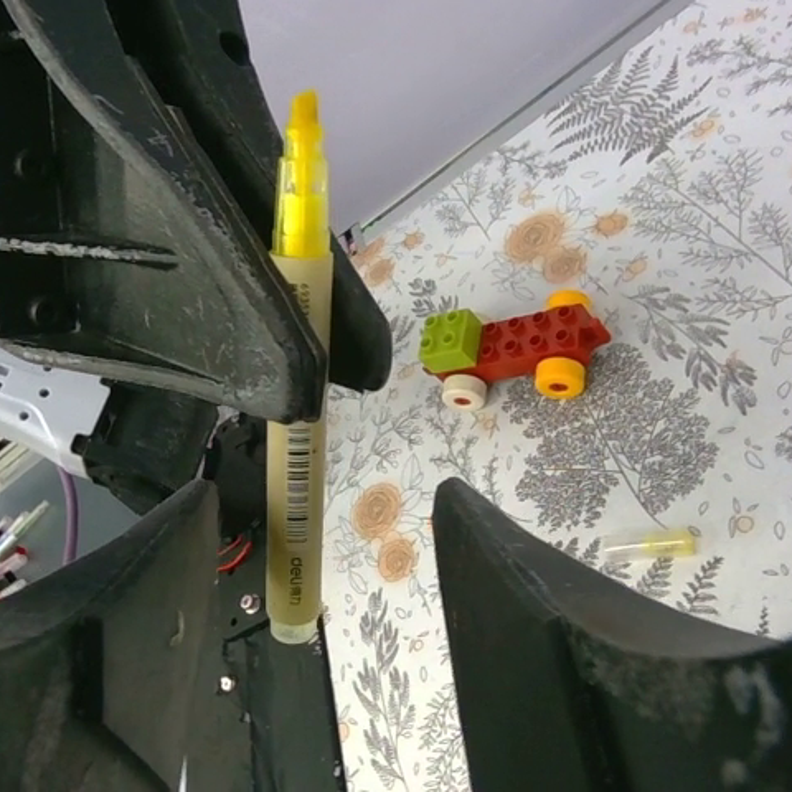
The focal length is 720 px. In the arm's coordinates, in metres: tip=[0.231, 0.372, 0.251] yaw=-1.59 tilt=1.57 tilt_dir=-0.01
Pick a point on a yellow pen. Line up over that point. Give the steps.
Yellow pen: pixel (299, 223)
Where the gripper would land: (324, 491)
Gap right in the picture ≈ 0.030 m (measured in the arm's xy plane; from this camera angle, the point appears left of the landing spot)
Gap up in the picture ≈ 0.023 m
Picture right, in the arm's axes = (cos(yaw), sin(yaw)) = (cos(-1.59), sin(-1.59)) = (-0.019, -1.000)
Picture up, in the arm's axes = (-sin(yaw), cos(yaw)) = (1.000, -0.019)
Move = gap right × picture right + gap up × picture up = 0.030 × (-0.019, -1.000) + 0.023 × (1.000, -0.019) = (0.022, -0.030) m
Goal = tip + move = (0.231, 0.372) + (0.022, -0.030) = (0.253, 0.342) m
Distance to move = √(0.022² + (-0.030)²) = 0.037 m
Lined up to begin with (within 0.02 m)? 0.037 ≥ 0.02, so no
